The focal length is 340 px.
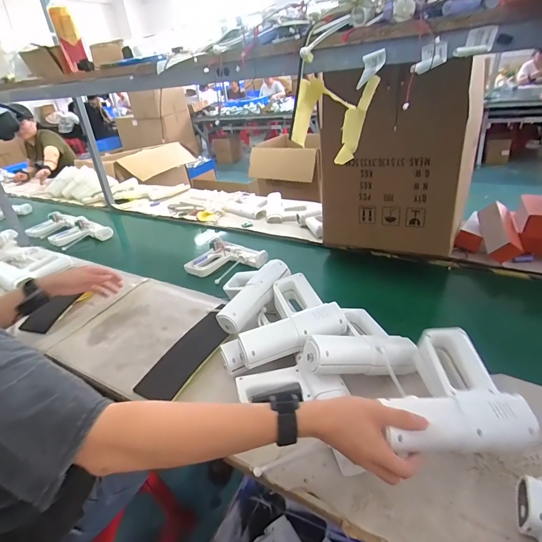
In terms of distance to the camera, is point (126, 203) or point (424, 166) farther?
point (126, 203)

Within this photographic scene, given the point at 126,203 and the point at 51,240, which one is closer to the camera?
the point at 51,240

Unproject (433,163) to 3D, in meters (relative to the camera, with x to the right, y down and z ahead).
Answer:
(0.373, -0.247, 0.777)

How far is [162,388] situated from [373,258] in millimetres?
707

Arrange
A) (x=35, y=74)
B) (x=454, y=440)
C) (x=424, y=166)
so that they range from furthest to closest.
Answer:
(x=35, y=74)
(x=424, y=166)
(x=454, y=440)

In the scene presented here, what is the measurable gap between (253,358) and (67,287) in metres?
0.529

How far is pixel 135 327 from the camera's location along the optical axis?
844mm

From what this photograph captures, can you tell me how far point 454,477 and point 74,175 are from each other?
205.4cm

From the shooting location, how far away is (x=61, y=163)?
213.2 centimetres

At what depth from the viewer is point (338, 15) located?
502 mm

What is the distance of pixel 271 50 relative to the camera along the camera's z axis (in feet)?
1.736

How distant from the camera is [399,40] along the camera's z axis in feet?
1.465

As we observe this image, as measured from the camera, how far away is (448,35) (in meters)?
0.416

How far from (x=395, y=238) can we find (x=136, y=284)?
733mm

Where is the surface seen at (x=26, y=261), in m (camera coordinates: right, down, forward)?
(-0.805, -0.030, 1.111)

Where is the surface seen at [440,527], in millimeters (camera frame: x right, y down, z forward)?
(219, 331, 436)

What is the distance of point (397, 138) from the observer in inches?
31.11

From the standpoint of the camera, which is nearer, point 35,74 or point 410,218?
point 410,218

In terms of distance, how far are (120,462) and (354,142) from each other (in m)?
0.527

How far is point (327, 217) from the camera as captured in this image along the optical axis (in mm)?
992

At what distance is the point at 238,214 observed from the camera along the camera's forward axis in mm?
1363

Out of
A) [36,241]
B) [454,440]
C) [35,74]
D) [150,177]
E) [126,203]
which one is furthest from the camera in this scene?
[150,177]

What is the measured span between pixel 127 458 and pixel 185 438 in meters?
0.065
